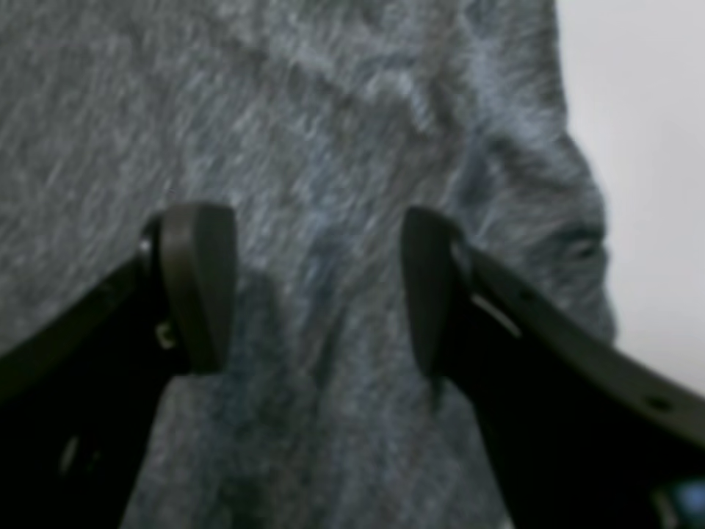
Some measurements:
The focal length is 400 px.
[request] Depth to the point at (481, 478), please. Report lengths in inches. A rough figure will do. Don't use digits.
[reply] Five inches
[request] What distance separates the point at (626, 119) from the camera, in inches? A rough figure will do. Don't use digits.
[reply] Six inches
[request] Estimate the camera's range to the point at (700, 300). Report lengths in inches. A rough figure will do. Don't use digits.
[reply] Five inches
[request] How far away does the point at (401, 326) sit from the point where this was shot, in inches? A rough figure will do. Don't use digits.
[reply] Five inches
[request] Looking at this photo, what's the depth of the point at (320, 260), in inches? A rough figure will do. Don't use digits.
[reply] Five inches
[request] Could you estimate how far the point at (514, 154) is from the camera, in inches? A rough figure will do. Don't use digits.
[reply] Five inches
